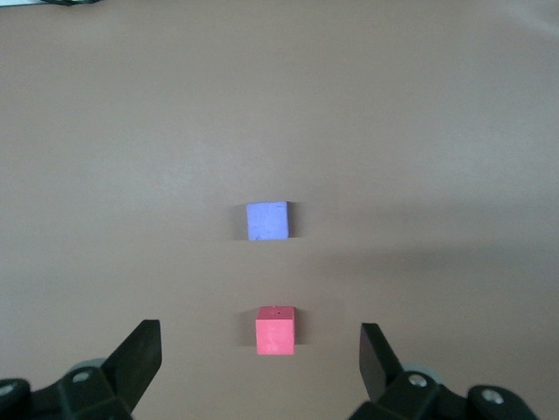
range to the spot at pixel <18, 299> = 62.5cm
Distance (the spot at pixel <544, 175>, the purple cube located at <268, 220>) = 46.5cm
range to the spot at pixel <487, 227> = 57.1cm
distance between the spot at pixel <18, 299> and the pinkish-red cube located at <275, 331> = 48.8cm
the purple cube located at <268, 220> z distance from camera = 52.7cm
camera range to the pinkish-red cube located at <275, 331> = 54.2cm
3D distance between the spot at pixel <272, 134> and the spot at pixel <83, 267> = 42.0cm
distance from the spot at pixel <35, 344> to the spot at pixel <487, 227> = 84.4cm
